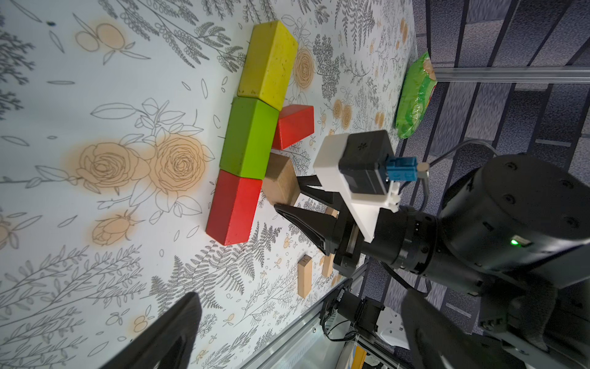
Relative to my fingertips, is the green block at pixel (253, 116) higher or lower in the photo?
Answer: Higher
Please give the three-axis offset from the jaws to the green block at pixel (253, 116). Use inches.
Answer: Left by 1.4 inches, up by 2.3 inches, forward by 4.3 inches
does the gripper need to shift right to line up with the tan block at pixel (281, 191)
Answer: No
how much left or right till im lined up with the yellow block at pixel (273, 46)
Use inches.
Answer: Left by 0.8 inches
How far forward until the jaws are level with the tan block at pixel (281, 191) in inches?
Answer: Roughly 4.8 inches
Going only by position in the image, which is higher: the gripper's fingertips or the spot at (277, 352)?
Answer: The gripper's fingertips
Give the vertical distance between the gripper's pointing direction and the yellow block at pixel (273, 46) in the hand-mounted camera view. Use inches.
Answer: Up by 4.1 inches
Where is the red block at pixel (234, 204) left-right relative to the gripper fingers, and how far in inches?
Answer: Left by 2.1 inches
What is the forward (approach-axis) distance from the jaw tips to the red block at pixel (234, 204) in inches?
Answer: Roughly 3.4 inches
